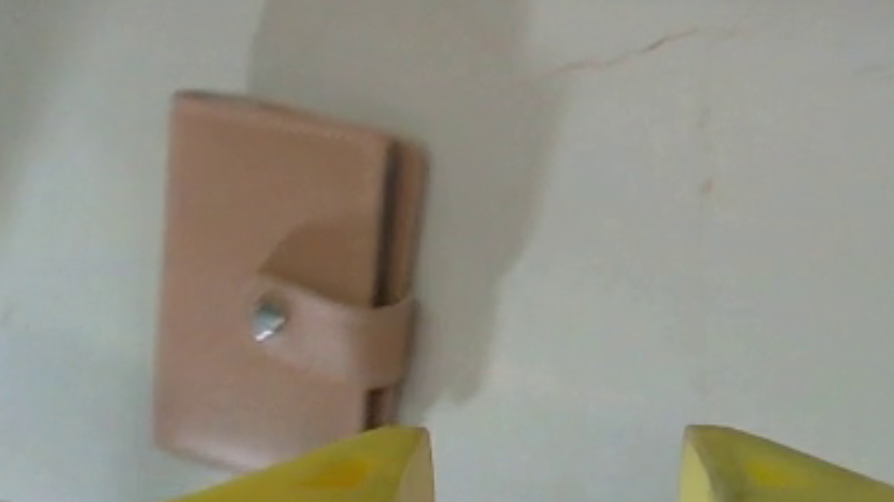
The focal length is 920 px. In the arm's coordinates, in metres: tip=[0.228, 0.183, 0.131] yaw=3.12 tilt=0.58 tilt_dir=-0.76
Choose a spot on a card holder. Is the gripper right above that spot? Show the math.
Card holder: at (292, 204)
Where the gripper would land: (792, 257)
Error right in the picture ≈ -0.125 m
Error up in the picture ≈ 0.005 m
Picture right, in the arm's axes = (cos(yaw), sin(yaw)) = (cos(3.12), sin(3.12)) = (-1.000, 0.022)
Picture up, in the arm's axes = (-sin(yaw), cos(yaw)) = (-0.022, -1.000)
Move = error right * picture right + error up * picture up = -0.125 * (-1.000, 0.022) + 0.005 * (-0.022, -1.000) = (0.125, -0.008) m
Goal = tip + move = (0.228, 0.183) + (0.125, -0.008) = (0.353, 0.175) m
Distance to move = sqrt(0.125^2 + (-0.008)^2) = 0.125 m
Lined up (within 0.02 m)? 0.125 >= 0.02, so no
